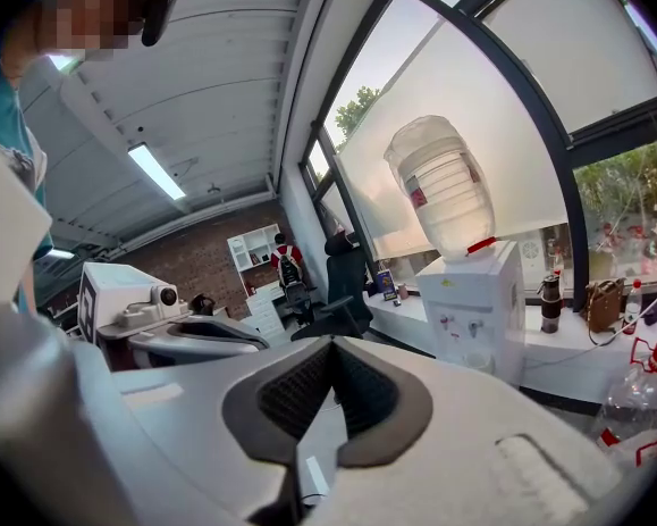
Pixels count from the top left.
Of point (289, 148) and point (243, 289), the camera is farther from point (243, 289).
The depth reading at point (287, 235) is 3.41 metres.
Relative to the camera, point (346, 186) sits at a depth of 1.77 metres.
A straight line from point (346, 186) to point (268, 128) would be 1.36 metres long.
